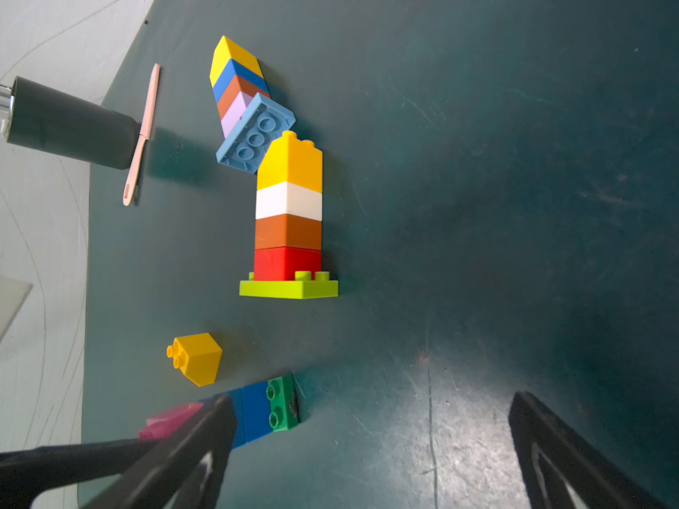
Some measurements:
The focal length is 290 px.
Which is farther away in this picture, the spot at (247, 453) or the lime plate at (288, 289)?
the spot at (247, 453)
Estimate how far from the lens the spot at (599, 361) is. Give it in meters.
0.103 meters
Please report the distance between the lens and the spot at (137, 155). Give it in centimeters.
46.8 centimeters
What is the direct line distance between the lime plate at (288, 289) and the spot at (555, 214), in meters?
0.141 meters
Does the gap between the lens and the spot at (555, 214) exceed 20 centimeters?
no
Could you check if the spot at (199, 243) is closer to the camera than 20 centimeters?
no
